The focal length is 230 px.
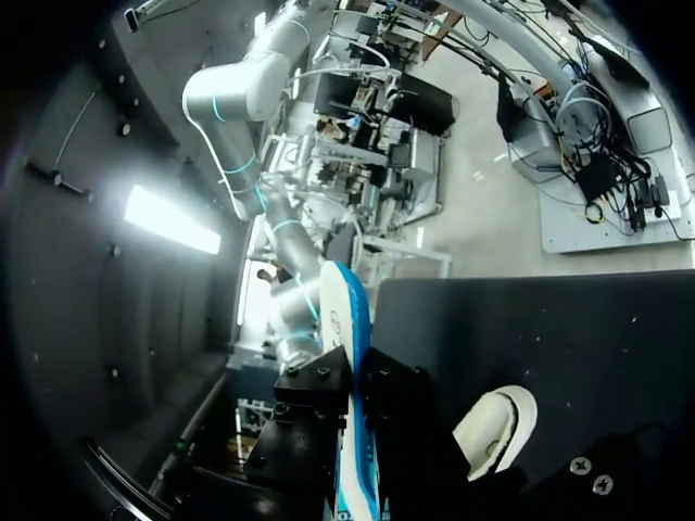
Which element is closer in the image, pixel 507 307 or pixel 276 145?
pixel 507 307

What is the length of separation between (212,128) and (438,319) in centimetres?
56.2

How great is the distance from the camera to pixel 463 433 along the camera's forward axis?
20.3 centimetres

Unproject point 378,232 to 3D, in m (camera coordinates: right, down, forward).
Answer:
(0.322, -0.456, 3.002)

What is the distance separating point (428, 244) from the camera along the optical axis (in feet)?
6.028

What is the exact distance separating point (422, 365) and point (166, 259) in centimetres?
338.1

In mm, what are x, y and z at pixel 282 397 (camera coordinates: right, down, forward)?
(-26, 48, 72)

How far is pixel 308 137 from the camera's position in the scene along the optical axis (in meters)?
1.572

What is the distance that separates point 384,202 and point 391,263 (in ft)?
3.562

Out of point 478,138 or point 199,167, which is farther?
point 199,167

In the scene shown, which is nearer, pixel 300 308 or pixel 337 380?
pixel 337 380

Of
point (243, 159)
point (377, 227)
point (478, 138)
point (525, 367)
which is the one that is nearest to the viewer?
point (525, 367)

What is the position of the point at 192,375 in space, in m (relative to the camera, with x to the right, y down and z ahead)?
(-3.083, 2.058, 3.224)

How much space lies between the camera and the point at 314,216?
4.497 m

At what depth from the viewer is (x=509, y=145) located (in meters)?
0.673

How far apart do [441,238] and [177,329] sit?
396.0 centimetres

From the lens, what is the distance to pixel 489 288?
0.294 metres

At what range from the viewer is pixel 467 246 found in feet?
4.416

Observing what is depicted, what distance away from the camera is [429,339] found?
417 millimetres

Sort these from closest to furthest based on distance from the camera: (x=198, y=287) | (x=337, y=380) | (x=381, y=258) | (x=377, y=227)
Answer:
(x=337, y=380)
(x=381, y=258)
(x=377, y=227)
(x=198, y=287)

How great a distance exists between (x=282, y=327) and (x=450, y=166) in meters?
1.776

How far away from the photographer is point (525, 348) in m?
0.207

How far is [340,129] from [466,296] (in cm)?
270.9
